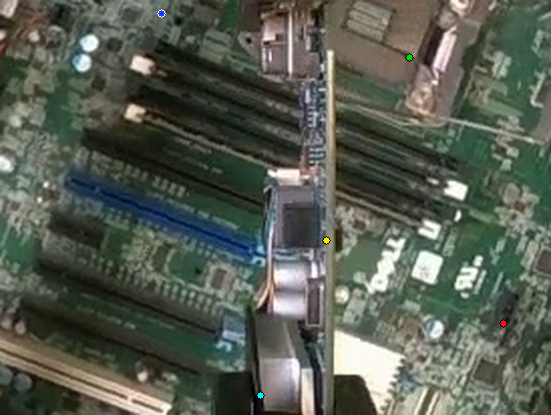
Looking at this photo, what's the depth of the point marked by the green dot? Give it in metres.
around 0.356 meters
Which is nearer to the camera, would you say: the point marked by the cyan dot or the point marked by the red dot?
the point marked by the cyan dot
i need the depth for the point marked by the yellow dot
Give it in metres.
around 0.145 meters
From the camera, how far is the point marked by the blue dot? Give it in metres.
around 0.349 meters
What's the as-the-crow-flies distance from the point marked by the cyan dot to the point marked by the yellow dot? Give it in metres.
around 0.030 meters
